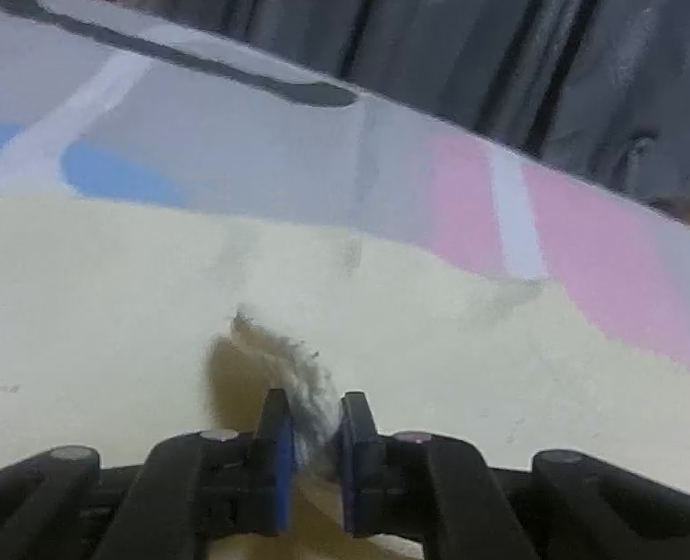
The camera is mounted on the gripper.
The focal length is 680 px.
Pixel (682, 156) — depth?
Options: 112.5 centimetres | 225.8 centimetres
112.5 centimetres
Pixel (579, 185) is how far from the camera?
Options: 61.2 centimetres | 43.0 centimetres | 123.9 centimetres | 87.1 centimetres
43.0 centimetres
Pixel (396, 263) is how far from the camera?
Options: 26.9 centimetres | 51.0 centimetres
26.9 centimetres
What distance is pixel (651, 138) from the camera at?
Options: 65.2 centimetres | 112.8 centimetres
112.8 centimetres
